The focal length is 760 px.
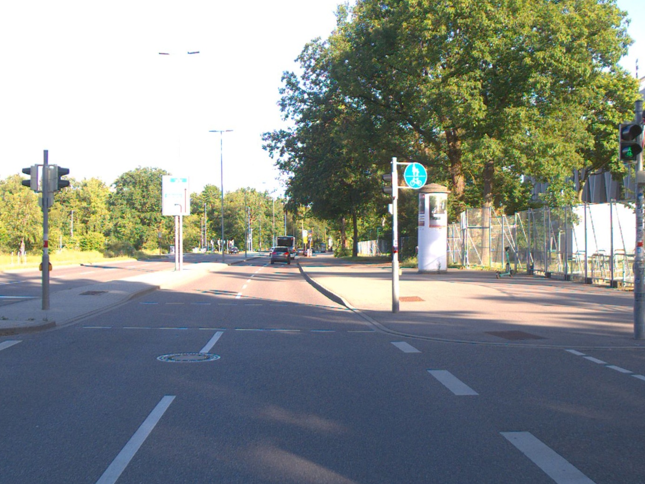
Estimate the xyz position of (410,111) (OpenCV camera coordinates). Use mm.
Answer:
(5854, -8280, 50441)

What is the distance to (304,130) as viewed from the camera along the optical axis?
6726 centimetres

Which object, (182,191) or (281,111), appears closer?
(182,191)

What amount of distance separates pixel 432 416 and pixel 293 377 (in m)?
2.38

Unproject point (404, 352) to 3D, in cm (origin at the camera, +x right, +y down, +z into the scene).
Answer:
(116, 148, 1070)

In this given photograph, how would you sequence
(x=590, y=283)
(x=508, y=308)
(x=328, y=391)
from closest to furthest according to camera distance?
(x=328, y=391) < (x=508, y=308) < (x=590, y=283)

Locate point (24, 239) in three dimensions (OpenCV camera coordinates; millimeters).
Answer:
(-26413, -167, 66131)

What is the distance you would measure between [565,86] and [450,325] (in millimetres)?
28555

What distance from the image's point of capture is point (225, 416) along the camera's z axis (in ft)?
22.0

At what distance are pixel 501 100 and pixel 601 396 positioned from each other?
1518 inches

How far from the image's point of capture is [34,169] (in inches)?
674

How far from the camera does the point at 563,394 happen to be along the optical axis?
7.68 m

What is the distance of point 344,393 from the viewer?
7747 millimetres

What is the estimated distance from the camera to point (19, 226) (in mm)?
65693

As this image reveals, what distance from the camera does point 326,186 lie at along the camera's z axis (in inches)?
2641

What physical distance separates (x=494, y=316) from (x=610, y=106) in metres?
43.9

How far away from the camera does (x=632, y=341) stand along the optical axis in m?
11.6

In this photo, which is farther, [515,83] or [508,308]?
[515,83]

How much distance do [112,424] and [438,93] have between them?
39.1 metres

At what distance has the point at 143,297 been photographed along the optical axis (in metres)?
22.9

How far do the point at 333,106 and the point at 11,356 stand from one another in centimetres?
5926

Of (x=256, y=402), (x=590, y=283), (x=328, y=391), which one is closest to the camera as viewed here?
(x=256, y=402)

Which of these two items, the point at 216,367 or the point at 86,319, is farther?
the point at 86,319
